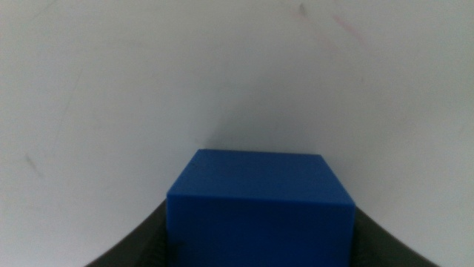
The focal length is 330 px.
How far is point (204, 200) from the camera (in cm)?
9.4
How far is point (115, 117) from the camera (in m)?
0.149
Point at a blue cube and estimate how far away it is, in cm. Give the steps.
Location: (261, 206)
Edges: (167, 208), (355, 208)
Span in pixels = 355 − 167 = 188 px
Actual span ≈ 5.2 cm
Distance = focal length × actual span ÷ span in pixels = 330 × 5.2 ÷ 188 = 9.1 cm
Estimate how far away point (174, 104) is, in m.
0.144
